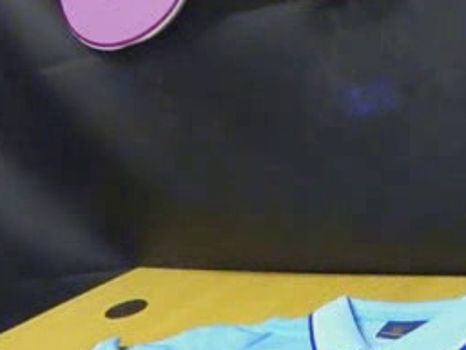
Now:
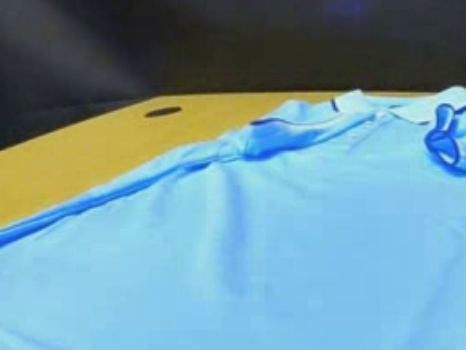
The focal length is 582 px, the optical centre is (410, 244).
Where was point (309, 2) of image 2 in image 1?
[281, 163]
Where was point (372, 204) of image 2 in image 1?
out of view
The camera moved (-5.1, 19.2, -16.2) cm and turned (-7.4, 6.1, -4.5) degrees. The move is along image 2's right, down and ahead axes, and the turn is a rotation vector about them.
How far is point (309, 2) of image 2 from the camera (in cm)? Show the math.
In image 1: (281, 163)
Lens distortion: too large to triangulate
Depth ≈ 73.8 cm
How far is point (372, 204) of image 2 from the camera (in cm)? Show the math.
In image 1: out of view, so can't triangulate
Depth ≈ 39.4 cm
